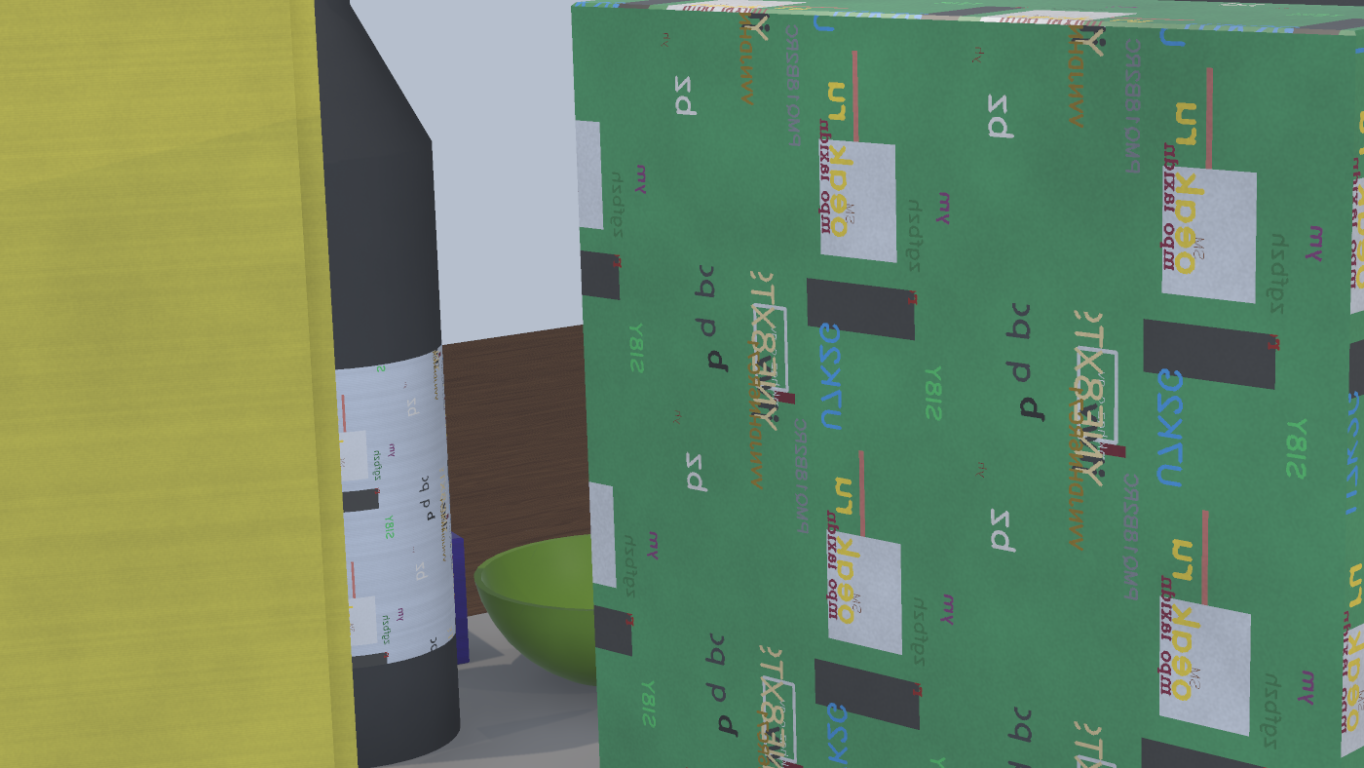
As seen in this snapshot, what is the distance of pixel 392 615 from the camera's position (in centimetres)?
103.5

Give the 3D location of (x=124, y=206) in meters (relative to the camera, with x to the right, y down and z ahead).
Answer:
(-0.134, -0.043, 0.659)

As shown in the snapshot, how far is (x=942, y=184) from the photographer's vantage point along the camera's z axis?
54.1cm

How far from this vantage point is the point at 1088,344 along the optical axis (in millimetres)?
524

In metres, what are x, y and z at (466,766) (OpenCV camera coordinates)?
(-0.082, 0.145, 1.040)

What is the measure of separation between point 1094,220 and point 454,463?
4.30m

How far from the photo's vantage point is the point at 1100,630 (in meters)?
0.53

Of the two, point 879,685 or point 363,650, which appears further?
point 363,650

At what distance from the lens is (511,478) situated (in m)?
4.67

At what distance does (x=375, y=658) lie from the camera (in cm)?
103.4

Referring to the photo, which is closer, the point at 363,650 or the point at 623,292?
the point at 623,292

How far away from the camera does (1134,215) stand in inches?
20.15

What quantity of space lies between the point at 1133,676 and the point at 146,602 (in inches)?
10.46

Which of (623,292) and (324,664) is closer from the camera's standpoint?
(623,292)

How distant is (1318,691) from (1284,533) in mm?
30

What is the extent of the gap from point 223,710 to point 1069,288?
270 mm

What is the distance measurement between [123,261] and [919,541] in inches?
8.58

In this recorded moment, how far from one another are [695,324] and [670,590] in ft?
0.20

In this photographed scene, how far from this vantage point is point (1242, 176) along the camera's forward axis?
0.49 metres

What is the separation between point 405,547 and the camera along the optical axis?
103.4 cm

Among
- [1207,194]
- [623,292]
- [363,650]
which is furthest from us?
[363,650]

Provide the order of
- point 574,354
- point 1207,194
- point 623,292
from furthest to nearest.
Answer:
1. point 574,354
2. point 623,292
3. point 1207,194

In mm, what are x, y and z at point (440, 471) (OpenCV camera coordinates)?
(-92, 33, 1049)
